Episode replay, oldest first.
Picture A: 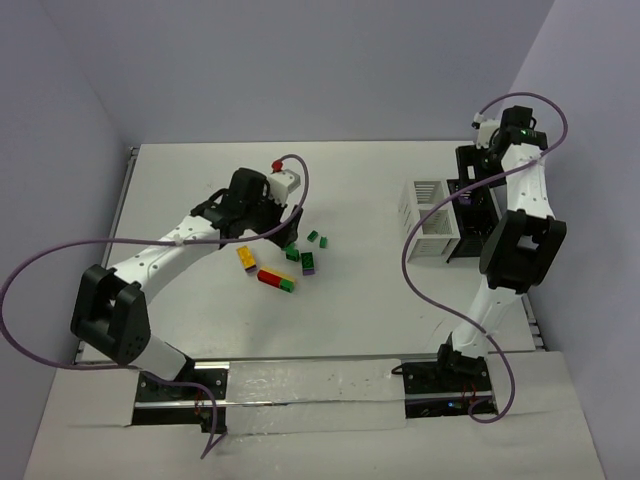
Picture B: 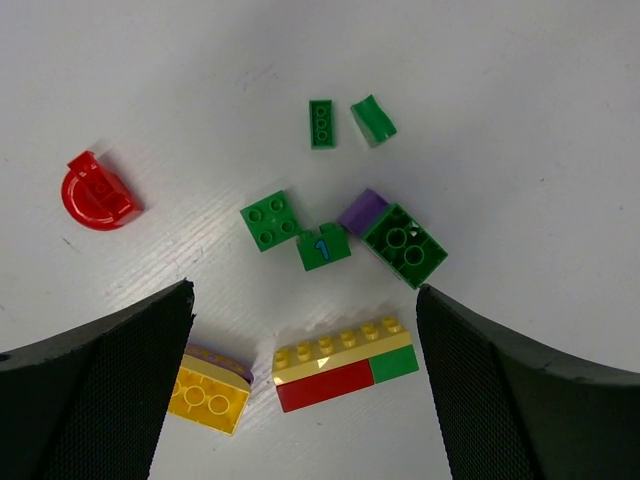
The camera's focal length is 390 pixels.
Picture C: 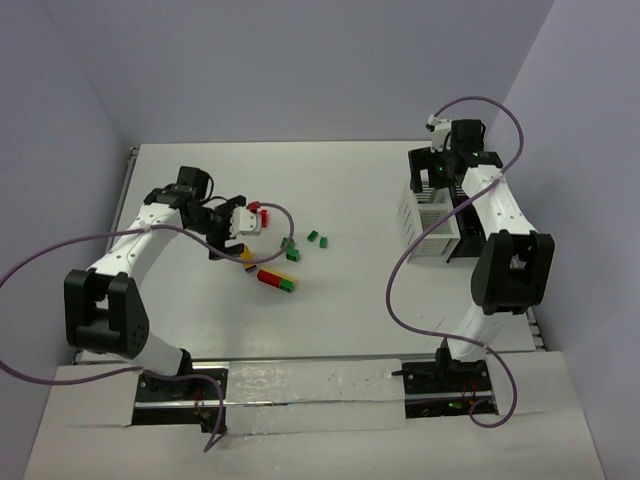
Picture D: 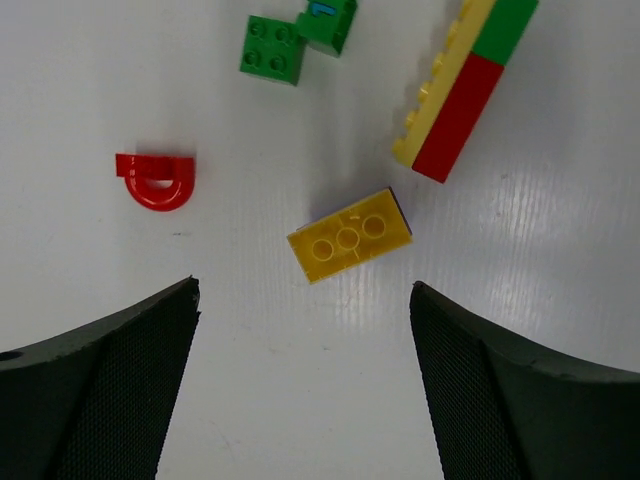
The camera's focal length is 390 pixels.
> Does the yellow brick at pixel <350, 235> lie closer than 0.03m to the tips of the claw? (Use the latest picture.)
no
